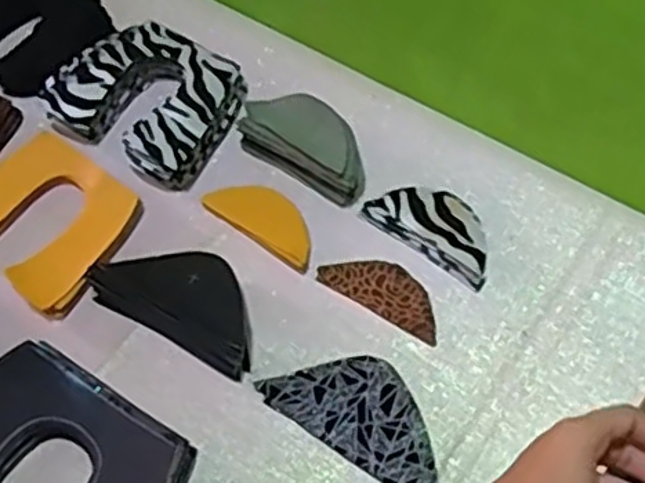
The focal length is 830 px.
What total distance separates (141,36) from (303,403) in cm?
38.6

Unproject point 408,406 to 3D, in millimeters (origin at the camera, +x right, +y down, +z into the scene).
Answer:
(62, 119, 602)

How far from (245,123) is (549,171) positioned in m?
0.268

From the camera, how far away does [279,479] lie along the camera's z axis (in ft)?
1.961

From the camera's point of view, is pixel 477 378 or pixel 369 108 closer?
pixel 477 378

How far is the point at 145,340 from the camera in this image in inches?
25.95

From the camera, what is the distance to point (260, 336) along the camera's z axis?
2.142 feet

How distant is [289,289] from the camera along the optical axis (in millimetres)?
671

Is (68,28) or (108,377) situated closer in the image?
(108,377)

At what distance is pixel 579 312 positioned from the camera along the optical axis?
64.9cm

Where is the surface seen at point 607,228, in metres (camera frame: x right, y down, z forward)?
(0.233, -0.011, 0.685)

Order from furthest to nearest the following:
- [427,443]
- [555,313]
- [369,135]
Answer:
[369,135]
[555,313]
[427,443]

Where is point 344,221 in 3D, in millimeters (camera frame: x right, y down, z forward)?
(19, -17, 704)

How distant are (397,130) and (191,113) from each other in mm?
186

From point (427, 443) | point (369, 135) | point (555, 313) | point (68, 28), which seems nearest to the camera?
point (427, 443)

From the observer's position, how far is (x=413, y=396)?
608 mm

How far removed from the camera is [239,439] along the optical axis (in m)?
0.612

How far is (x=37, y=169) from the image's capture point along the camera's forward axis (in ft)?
2.420

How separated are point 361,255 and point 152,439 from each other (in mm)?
221

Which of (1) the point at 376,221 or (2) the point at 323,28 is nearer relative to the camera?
(1) the point at 376,221

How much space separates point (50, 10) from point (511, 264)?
1.698ft

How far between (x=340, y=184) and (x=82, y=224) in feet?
0.729

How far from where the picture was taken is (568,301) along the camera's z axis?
65.4 cm
